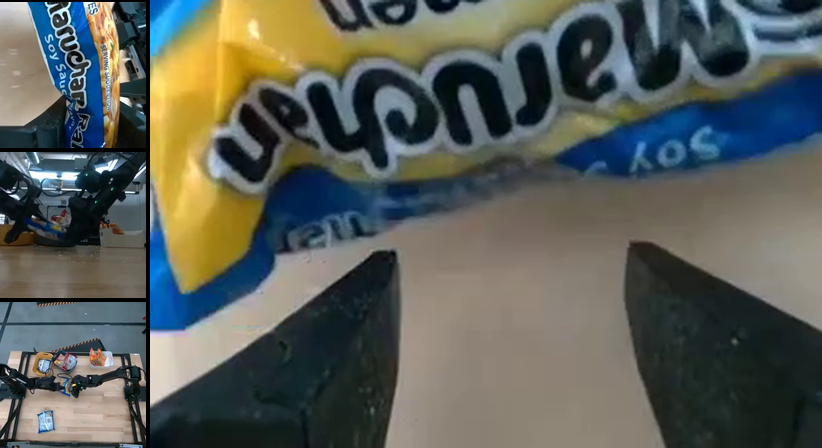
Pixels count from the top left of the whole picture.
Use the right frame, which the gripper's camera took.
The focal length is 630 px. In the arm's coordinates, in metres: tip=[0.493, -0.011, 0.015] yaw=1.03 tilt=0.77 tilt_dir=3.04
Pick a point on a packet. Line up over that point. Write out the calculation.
Packet: at (548, 12)
Going straight down, the gripper lands at: (546, 299)
Offset right in the picture ≈ 0.018 m
Offset up in the picture ≈ 0.027 m
Picture right, in the arm's axes = (cos(yaw), sin(yaw)) = (cos(1.03), sin(1.03)) = (0.515, 0.857)
Picture up, in the arm's axes = (-sin(yaw), cos(yaw)) = (-0.857, 0.515)
Move = offset right × picture right + offset up × picture up = 0.018 × (0.515, 0.857) + 0.027 × (-0.857, 0.515) = (-0.014, 0.029) m
New position = tip + move = (0.493, -0.011) + (-0.014, 0.029) = (0.479, 0.018) m
Length of the move = √((-0.014)² + 0.029²) = 0.032 m
Lined up to begin with (within 0.02 m)? 0.032 ≥ 0.02, so no
